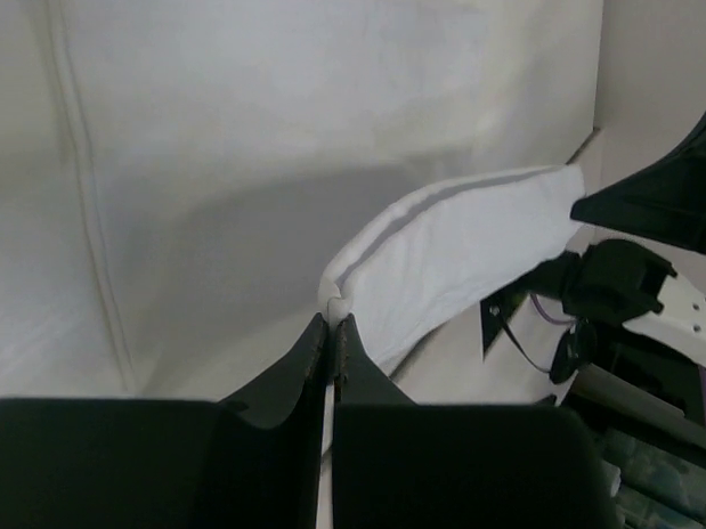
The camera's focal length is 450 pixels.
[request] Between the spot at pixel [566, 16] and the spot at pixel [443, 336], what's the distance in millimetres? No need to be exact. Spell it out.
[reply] Three hundred seventy-eight millimetres.
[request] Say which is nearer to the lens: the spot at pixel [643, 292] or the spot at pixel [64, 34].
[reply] The spot at pixel [64, 34].
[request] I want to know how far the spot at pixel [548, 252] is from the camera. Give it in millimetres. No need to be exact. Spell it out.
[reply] Three hundred thirty millimetres.
